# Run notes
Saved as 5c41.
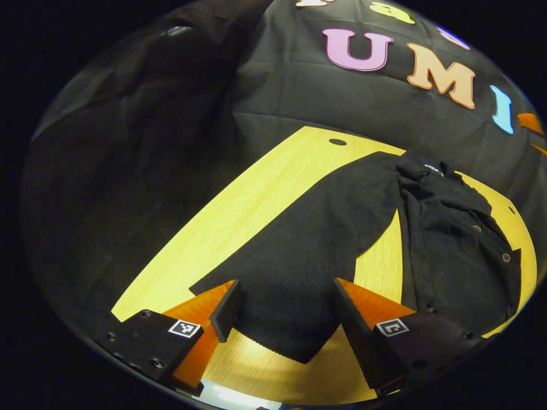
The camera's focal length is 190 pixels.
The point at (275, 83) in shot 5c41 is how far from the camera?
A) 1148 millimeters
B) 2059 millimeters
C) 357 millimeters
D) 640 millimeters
D
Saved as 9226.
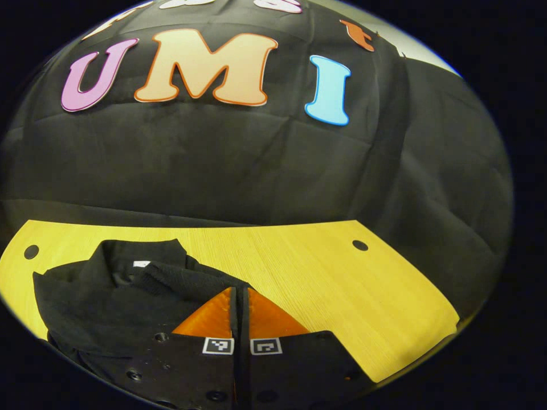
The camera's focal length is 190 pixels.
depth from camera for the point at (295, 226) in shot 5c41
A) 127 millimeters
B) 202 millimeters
B
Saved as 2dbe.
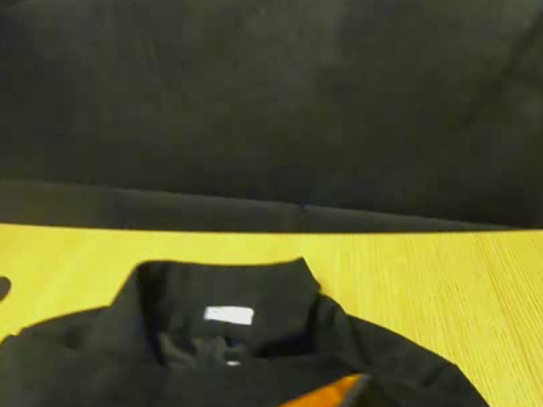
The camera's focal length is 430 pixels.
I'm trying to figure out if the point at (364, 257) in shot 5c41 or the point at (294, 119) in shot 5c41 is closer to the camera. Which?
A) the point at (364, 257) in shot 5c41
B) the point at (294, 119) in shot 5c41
A
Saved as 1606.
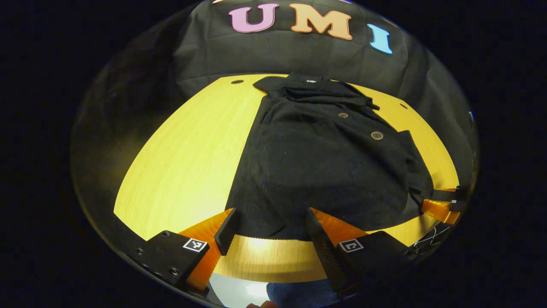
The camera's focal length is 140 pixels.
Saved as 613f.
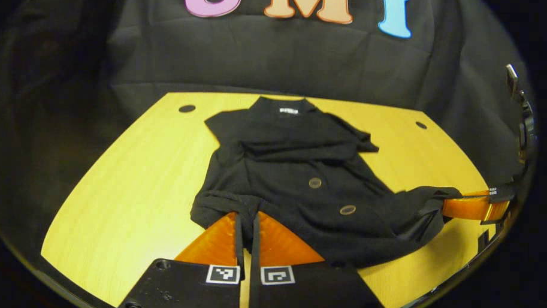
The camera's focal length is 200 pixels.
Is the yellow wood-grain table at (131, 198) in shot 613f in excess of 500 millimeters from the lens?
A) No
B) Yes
A
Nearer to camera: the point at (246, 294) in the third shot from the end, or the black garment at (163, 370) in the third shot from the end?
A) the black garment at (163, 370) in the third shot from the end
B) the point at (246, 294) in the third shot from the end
A
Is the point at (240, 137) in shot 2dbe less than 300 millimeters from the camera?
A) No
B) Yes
A
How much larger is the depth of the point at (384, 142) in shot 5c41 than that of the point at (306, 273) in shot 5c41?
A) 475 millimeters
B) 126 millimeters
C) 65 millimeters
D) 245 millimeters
A
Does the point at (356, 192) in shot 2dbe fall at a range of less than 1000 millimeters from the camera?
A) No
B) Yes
B
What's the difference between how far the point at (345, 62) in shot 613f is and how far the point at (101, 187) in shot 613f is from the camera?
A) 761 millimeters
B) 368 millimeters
B
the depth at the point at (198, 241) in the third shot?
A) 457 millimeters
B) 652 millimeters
A
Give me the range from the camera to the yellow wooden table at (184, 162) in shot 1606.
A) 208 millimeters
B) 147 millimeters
A
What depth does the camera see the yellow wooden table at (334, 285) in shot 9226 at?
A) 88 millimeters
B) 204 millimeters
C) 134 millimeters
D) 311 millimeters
D
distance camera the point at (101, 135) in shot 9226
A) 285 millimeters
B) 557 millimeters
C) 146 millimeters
A
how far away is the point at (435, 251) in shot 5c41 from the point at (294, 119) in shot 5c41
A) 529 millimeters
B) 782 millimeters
B
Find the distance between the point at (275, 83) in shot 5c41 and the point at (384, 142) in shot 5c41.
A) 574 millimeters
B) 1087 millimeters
A
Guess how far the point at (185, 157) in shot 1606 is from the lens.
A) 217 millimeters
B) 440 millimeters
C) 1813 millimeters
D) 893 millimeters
A
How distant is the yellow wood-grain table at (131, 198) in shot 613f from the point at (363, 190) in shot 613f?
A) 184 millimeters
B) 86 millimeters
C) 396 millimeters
C
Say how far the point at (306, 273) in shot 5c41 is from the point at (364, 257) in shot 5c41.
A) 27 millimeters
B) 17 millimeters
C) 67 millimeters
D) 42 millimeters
C
